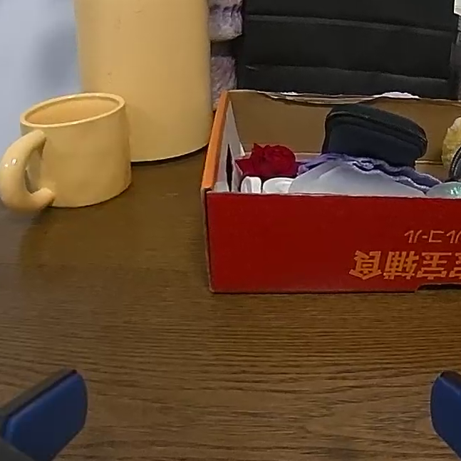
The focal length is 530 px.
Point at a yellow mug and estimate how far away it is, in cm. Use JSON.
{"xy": [74, 153], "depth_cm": 40.6}
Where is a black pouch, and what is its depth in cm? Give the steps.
Location: (373, 139)
Opposite edges: (324, 125), (428, 144)
Apparent size = sqrt((428 - 324)^2 + (144 - 125)^2) = 106 px
Physical size ≈ 7.3 cm
Distance = focal length * physical size / apparent size = 530 * 7.3 / 106 = 36.5 cm
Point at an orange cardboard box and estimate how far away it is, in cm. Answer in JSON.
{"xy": [430, 249], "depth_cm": 30.9}
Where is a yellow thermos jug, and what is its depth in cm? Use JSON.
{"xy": [142, 21], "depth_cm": 44.3}
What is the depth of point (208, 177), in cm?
30.6
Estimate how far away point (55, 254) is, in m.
0.368
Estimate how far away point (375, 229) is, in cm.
30.1
